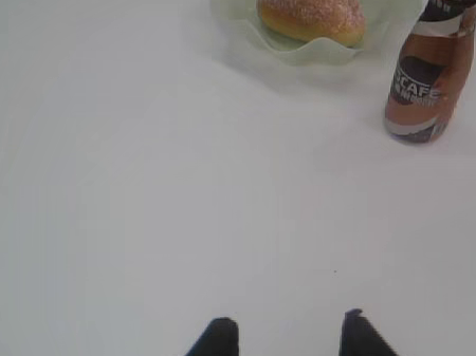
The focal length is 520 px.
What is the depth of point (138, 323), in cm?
36.1
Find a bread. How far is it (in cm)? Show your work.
Pixel: (304, 11)
Edge pixels: (258, 14), (362, 14)
Size in the image = 362 - 258 = 104 px
Real size: about 10.1 cm
Distance = focal length * real size / size in the image = 520 * 10.1 / 104 = 50.5 cm
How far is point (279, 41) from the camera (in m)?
0.52
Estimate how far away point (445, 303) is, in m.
0.37
